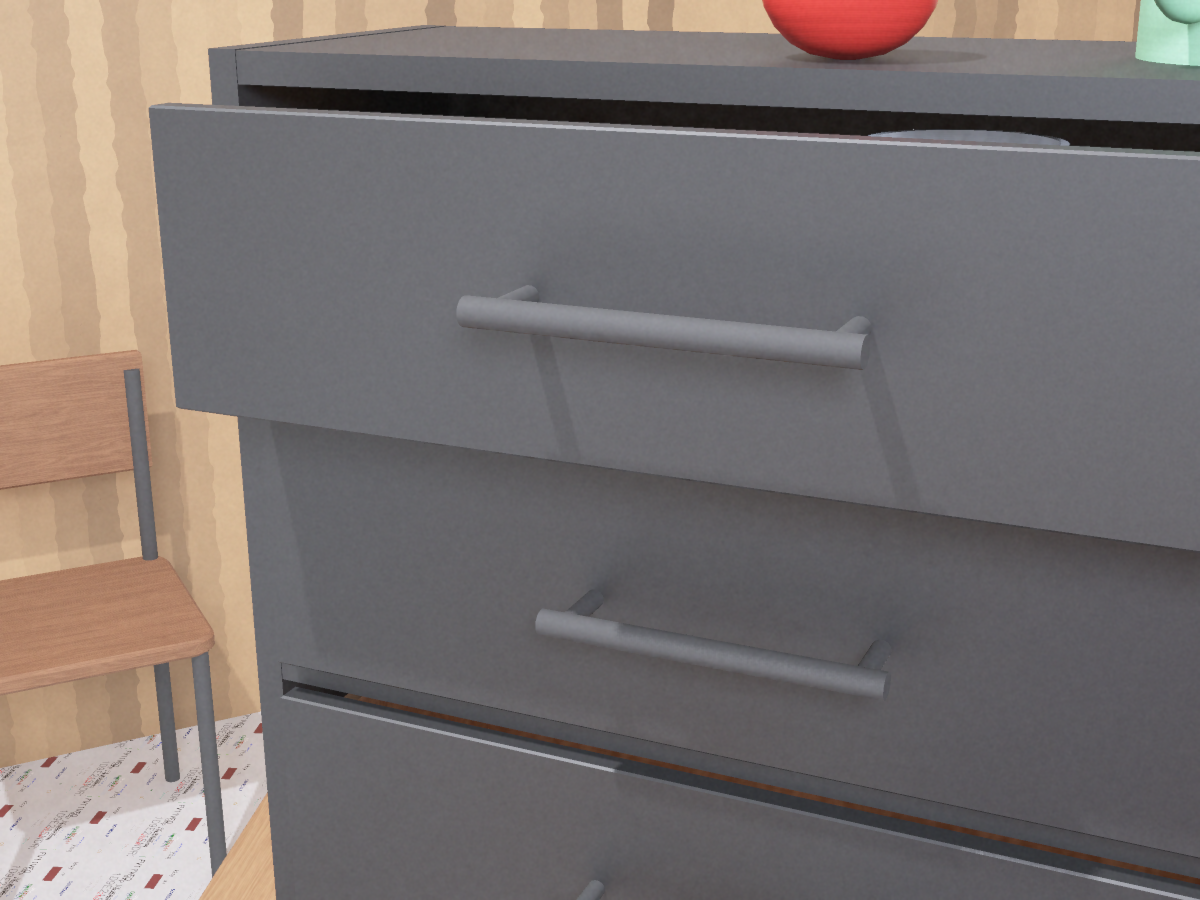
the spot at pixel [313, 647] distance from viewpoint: 72.8 centimeters
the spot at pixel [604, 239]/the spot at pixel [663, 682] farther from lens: the spot at pixel [663, 682]
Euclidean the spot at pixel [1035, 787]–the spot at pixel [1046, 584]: 8.3 centimeters
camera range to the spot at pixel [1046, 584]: 57.4 centimeters
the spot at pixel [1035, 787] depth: 59.9 centimeters
